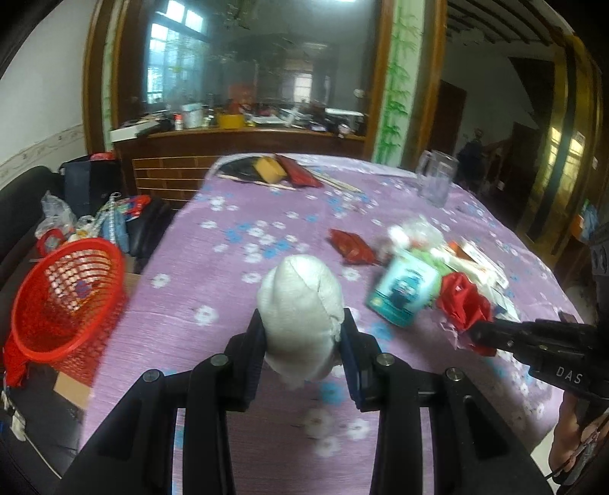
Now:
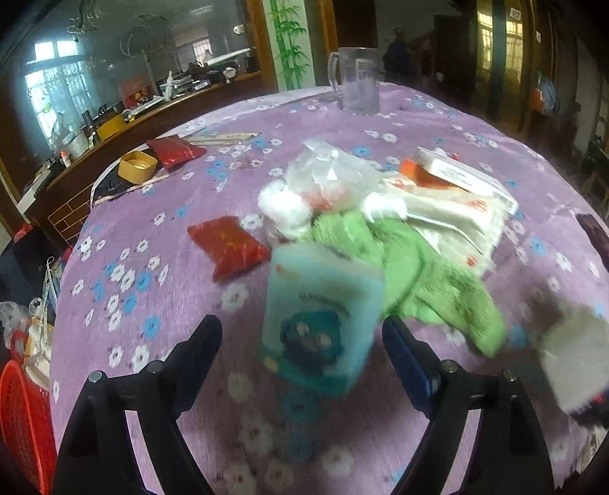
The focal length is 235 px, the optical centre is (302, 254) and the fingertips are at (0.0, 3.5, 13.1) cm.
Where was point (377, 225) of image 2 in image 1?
[436, 262]
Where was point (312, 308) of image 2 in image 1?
[410, 276]
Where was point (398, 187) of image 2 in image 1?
[447, 251]
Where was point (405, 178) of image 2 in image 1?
[450, 249]
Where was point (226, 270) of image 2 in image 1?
[353, 259]
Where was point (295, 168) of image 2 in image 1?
[408, 223]
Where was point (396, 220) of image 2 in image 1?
[443, 263]
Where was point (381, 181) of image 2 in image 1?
[439, 245]
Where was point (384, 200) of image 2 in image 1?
[440, 253]
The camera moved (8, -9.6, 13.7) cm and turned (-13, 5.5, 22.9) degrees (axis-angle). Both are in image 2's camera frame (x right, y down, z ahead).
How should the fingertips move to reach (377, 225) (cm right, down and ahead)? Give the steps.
In image 1: (436, 262)
Lens distortion: too large to triangulate
Estimated depth ≈ 13.6 cm
Right of the camera ≈ 4.5 cm
Down from the camera ≈ -1.7 cm
Offset = (right, down, depth) - fingertips = (4.5, -1.7, 13.6) - (0.0, 3.5, 13.1) = (4.5, -5.2, 0.5) cm
If I closed now, would that point be between the fingertips? no
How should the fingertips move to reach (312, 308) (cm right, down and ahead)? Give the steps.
In image 1: (410, 276)
Lens distortion: small
Without the rotation = (410, 276) rotated by (13, -5.5, -22.9) degrees = (376, 185)
Shift in y = 185 - 308 = -123 px
Pixels from centre = 185 - 254 = -69 px
Depth = (focal length · move down - pixels from centre · move ahead) / shift = (235 · (-9.6) - (-69) · 13.7) / (-123) = (-2256 - (-945.3)) / (-123) = -1310.7 / (-123) = 10.7 cm
Right of the camera = (x - centre x) · depth / focal length = (312 - 302) · 10.7 / 235 = 0.5 cm
Down from the camera = (y - centre y) · depth / focal length = (308 - 254) · 10.7 / 235 = 2.5 cm
Offset = (right, down, depth) - fingertips = (0.5, 2.5, 10.7) - (0.0, 3.5, 13.1) = (0.5, -1.0, -2.4) cm
If I closed now, would that point be between the fingertips? maybe
